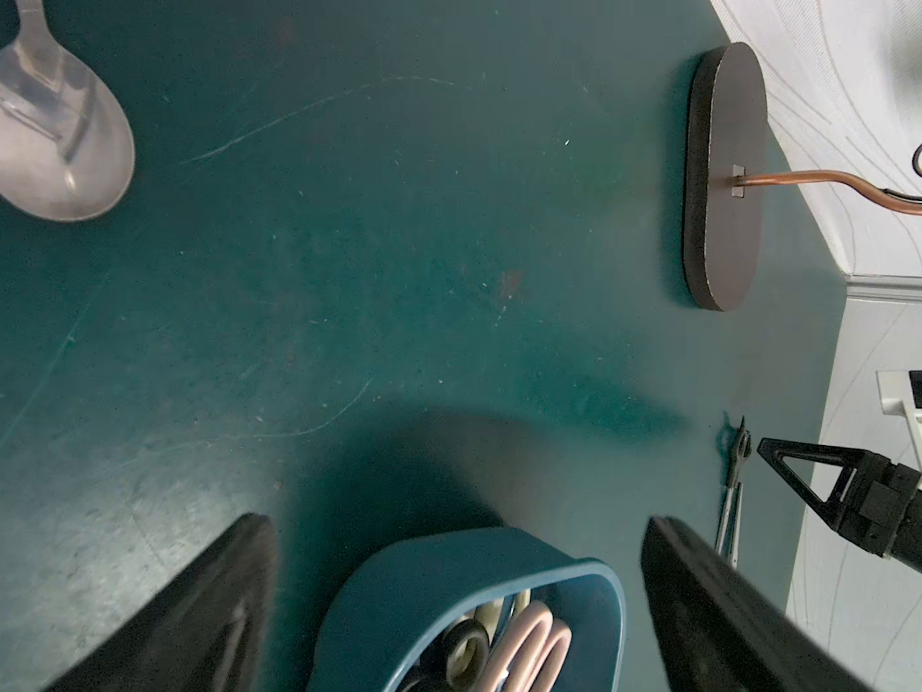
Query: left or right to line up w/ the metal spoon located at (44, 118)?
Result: Looks like left.
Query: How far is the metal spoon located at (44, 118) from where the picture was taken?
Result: Somewhere near 0.119 metres.
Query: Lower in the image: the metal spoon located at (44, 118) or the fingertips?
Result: In the image, the fingertips appear lower than the metal spoon located at (44, 118).
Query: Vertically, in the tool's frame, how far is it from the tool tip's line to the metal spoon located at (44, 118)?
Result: Go 0.074 metres up.
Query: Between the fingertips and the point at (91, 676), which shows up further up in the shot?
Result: The fingertips are further up in the shot.
